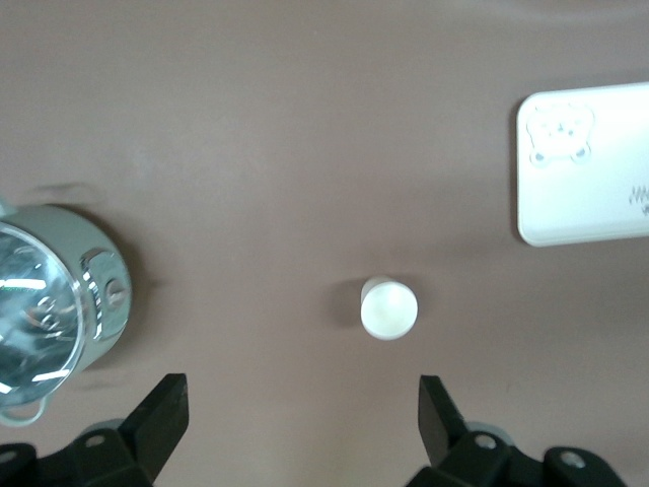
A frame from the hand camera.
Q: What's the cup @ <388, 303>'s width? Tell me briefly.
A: 7.7 centimetres
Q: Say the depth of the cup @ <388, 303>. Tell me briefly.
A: That's 55.0 centimetres.
